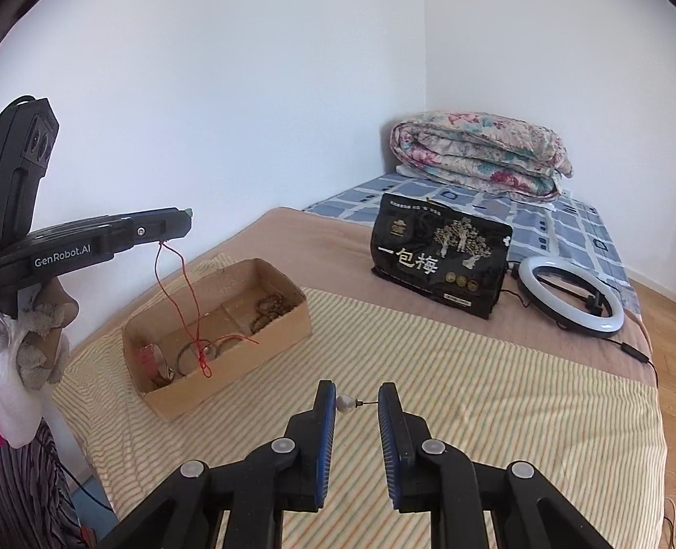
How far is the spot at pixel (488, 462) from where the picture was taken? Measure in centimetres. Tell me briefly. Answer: The camera sees the spot at pixel (488, 462) at a depth of 23.7 centimetres.
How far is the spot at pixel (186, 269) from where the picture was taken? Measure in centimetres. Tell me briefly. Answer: The camera sees the spot at pixel (186, 269) at a depth of 61.9 centimetres.
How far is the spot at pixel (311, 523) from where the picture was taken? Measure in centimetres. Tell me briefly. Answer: The camera sees the spot at pixel (311, 523) at a depth of 20.5 centimetres.
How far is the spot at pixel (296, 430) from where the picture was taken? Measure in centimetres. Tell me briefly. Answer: The camera sees the spot at pixel (296, 430) at a depth of 7.9 centimetres.
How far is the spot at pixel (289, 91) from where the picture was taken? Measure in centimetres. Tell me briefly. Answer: The camera sees the spot at pixel (289, 91) at a depth of 73.6 centimetres.
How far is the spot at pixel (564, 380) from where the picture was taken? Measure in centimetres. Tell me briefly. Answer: The camera sees the spot at pixel (564, 380) at a depth of 30.5 centimetres.
